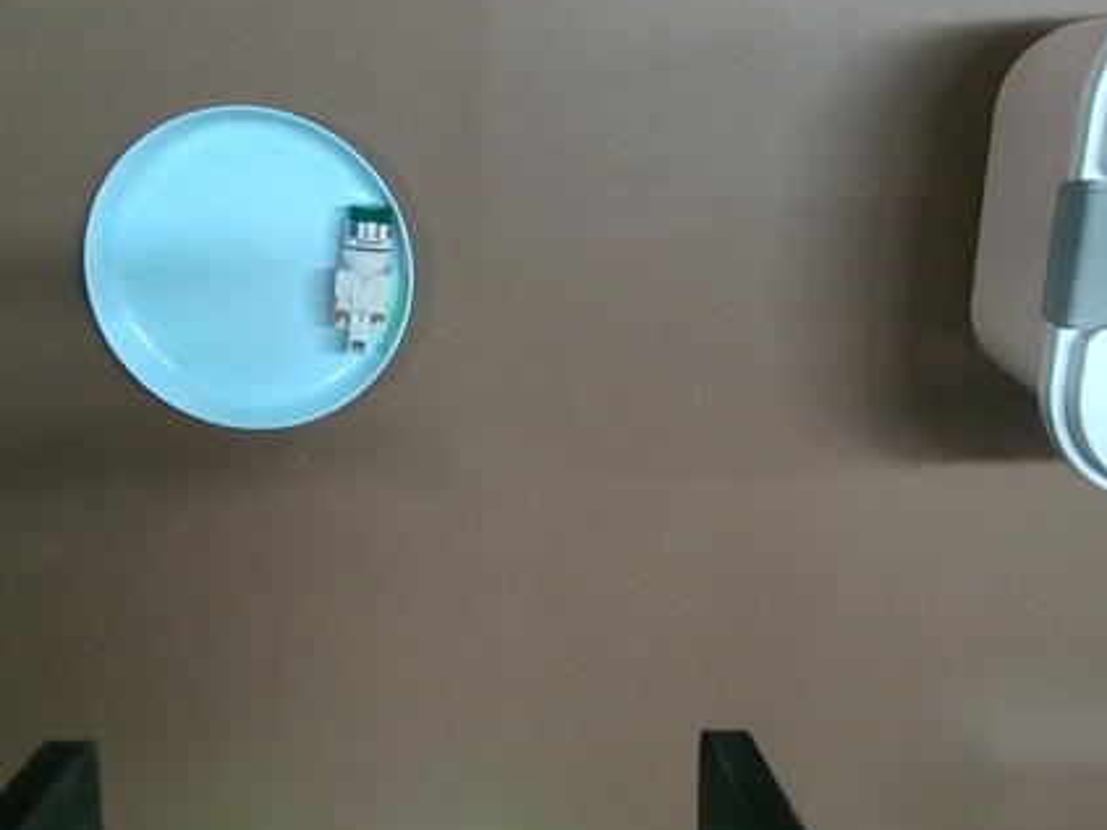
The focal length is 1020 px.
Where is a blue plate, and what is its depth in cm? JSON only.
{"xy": [218, 213], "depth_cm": 57.5}
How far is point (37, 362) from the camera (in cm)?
60.3
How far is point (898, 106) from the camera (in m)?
0.563
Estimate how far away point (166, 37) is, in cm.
54.9
